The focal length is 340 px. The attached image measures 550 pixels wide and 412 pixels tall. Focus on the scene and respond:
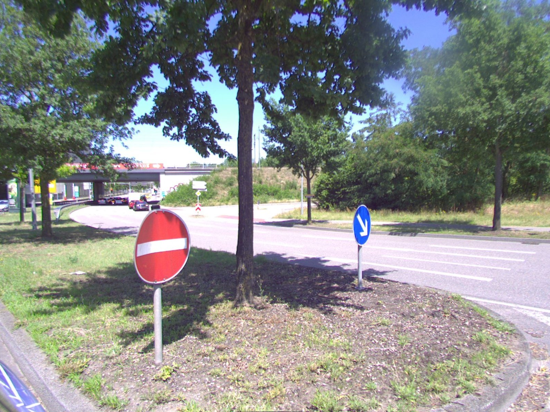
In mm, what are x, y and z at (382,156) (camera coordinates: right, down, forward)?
(8764, -3947, 27957)

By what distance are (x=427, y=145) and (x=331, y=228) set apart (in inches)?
522

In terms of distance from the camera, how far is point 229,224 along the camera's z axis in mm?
24052

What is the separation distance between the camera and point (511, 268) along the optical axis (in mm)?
7216

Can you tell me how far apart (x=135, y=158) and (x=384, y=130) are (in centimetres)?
2285

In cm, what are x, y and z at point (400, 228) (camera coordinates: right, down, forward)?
(605, 107, 1647)

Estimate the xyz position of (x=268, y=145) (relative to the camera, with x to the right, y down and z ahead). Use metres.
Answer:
(-0.47, -4.18, 24.12)

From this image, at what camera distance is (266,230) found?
19.0 metres

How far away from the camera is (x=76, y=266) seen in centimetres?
759

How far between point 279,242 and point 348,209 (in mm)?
15298

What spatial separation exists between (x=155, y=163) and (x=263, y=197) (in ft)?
77.5

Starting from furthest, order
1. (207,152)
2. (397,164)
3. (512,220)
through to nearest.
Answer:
(397,164) → (512,220) → (207,152)

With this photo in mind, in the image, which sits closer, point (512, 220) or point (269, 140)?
point (512, 220)

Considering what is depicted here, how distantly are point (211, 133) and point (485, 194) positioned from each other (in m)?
23.0

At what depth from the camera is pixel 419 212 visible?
25.5 meters

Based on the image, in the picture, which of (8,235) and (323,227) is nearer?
(8,235)

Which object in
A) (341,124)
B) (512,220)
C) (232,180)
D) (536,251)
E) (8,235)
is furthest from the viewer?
(232,180)

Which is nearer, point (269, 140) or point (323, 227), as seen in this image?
point (323, 227)

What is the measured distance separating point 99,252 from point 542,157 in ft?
87.0

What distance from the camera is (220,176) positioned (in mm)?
64392

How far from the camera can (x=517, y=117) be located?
1326 centimetres

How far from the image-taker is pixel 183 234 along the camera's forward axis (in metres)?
16.4

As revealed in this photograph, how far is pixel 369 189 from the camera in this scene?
1218 inches
